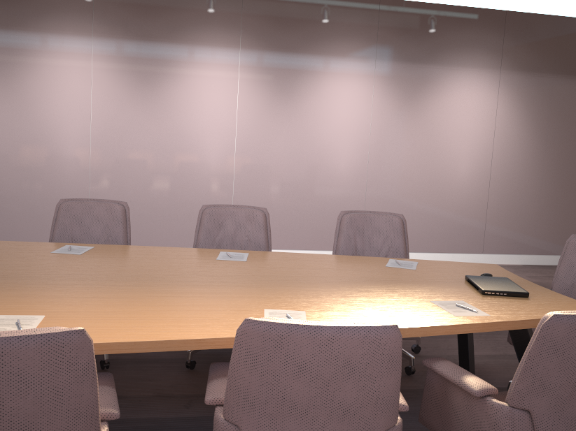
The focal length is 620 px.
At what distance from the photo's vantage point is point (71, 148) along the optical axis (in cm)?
655

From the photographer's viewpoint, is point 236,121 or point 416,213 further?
point 416,213

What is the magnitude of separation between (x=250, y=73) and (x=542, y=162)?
148 inches

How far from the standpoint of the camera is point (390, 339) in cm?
180

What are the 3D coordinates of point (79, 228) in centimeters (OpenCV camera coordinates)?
(-139, 8, 410)

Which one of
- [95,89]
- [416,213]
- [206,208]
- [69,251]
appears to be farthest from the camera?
[416,213]

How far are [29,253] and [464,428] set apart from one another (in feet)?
7.76

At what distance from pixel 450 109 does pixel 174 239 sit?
3.55 metres

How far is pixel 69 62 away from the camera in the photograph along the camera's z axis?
6420mm

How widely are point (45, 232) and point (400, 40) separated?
4.50m

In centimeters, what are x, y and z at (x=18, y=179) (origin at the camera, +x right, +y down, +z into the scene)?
(-284, -38, 649)

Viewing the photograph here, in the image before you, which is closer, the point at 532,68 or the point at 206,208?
the point at 206,208

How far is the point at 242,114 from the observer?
6856 mm

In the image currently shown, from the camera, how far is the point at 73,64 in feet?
21.1

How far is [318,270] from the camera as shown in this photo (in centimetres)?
334

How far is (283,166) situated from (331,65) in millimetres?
1260

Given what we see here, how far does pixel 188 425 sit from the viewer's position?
3.11 m

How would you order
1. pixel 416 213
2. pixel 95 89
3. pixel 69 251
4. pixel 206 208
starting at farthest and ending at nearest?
pixel 416 213 → pixel 95 89 → pixel 206 208 → pixel 69 251

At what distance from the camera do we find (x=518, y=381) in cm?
211

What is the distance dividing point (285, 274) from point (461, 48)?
16.6ft

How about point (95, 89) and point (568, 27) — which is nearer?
point (95, 89)

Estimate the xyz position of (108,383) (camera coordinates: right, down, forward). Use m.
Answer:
(-0.60, 0.56, 2.05)

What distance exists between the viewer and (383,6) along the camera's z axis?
22.9 feet
